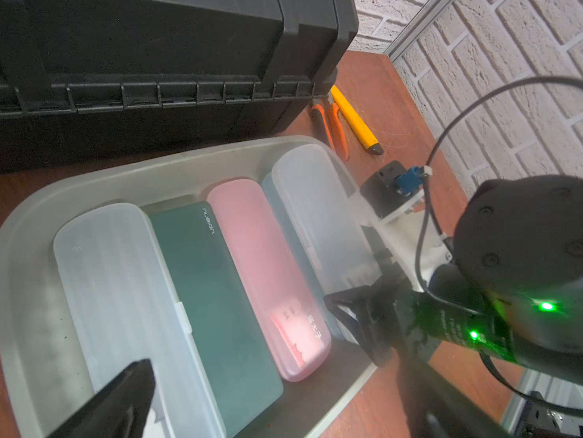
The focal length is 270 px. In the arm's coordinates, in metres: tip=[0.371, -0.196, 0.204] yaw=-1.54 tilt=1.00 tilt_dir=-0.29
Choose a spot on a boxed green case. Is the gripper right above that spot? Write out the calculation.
Boxed green case: pixel (218, 313)
Where the gripper would land: (195, 361)
Gap right in the image ≈ 0.018 m
Gap up in the image ≈ 0.037 m
Image right, in the arm's axes = (cos(yaw), sin(yaw)) = (cos(-1.54), sin(-1.54)) = (0.031, -1.000)
Image up, in the arm's axes = (-sin(yaw), cos(yaw)) = (1.000, 0.031)
Move = gap right * image right + gap up * image up = 0.018 * (0.031, -1.000) + 0.037 * (1.000, 0.031) = (0.038, -0.017) m
Target = tip + move = (0.371, -0.196) + (0.038, -0.017) = (0.409, -0.213) m
Length of the move = sqrt(0.038^2 + (-0.017)^2) = 0.042 m
Lined up (within 0.02 m)? 0.042 >= 0.02, so no
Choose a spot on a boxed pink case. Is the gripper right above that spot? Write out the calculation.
Boxed pink case: pixel (265, 276)
Where the gripper would land: (195, 361)
Gap right in the image ≈ 0.071 m
Gap up in the image ≈ 0.080 m
Image right, in the arm's axes = (cos(yaw), sin(yaw)) = (cos(-1.54), sin(-1.54)) = (0.031, -1.000)
Image up, in the arm's axes = (-sin(yaw), cos(yaw)) = (1.000, 0.031)
Move = gap right * image right + gap up * image up = 0.071 * (0.031, -1.000) + 0.080 * (1.000, 0.031) = (0.082, -0.069) m
Target = tip + move = (0.371, -0.196) + (0.082, -0.069) = (0.453, -0.265) m
Length of the move = sqrt(0.082^2 + (-0.069)^2) = 0.107 m
Lined up (within 0.02 m)? 0.107 >= 0.02, so no
